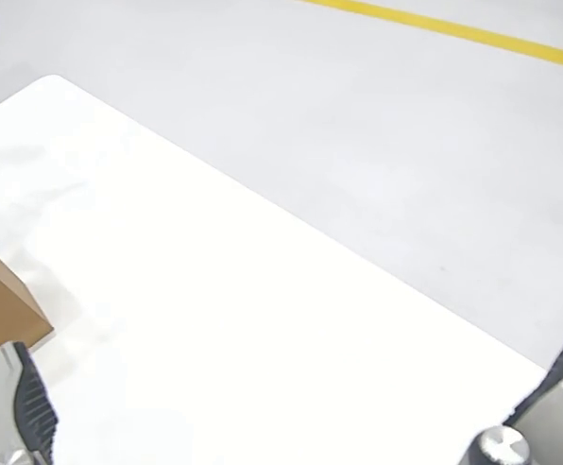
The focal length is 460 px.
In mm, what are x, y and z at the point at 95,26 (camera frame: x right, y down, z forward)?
(-894, -988, 2310)

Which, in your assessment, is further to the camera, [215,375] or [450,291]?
[450,291]

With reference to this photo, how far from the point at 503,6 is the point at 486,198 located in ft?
3.64

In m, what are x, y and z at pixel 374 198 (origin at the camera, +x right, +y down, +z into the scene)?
(0.265, -0.102, 1.322)

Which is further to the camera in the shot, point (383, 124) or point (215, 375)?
point (383, 124)

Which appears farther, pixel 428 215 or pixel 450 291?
pixel 428 215

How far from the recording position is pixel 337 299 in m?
0.38

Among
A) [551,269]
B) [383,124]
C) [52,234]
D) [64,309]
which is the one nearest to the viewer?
[64,309]

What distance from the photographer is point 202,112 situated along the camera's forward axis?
1.72 meters

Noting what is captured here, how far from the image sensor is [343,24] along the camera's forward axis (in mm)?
2012

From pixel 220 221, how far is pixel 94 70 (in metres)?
1.90

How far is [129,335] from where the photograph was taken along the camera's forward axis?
1.285 ft

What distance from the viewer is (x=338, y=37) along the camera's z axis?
6.353 feet

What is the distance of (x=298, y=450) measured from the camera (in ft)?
0.97

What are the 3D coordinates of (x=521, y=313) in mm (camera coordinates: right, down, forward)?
(548, 177, 997)

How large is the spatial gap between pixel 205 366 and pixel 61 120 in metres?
0.45

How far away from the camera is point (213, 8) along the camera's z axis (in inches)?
89.96

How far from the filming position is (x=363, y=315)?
0.36 m

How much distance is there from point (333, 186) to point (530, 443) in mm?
1322

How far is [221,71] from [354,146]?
0.72 metres

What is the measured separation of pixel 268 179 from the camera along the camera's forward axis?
4.731ft

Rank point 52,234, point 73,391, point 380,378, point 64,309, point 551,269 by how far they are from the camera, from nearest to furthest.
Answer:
1. point 380,378
2. point 73,391
3. point 64,309
4. point 52,234
5. point 551,269

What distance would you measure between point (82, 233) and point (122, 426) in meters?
0.23
